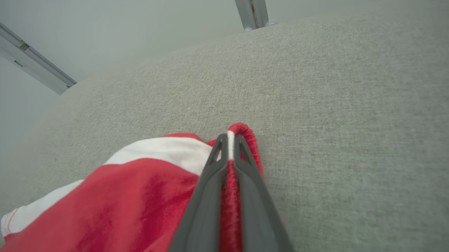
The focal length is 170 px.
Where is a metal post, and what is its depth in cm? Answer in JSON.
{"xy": [253, 14], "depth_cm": 48.7}
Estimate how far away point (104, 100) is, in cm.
26.9
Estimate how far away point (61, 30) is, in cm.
65.3
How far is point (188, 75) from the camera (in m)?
0.22
